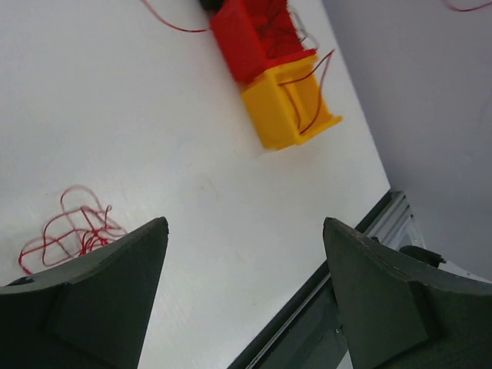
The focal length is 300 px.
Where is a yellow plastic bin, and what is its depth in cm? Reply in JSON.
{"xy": [282, 111], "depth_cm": 44.1}
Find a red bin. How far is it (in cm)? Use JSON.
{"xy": [248, 38], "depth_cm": 42.5}
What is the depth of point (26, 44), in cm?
31.3
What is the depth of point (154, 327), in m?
0.354
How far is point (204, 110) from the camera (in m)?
0.443
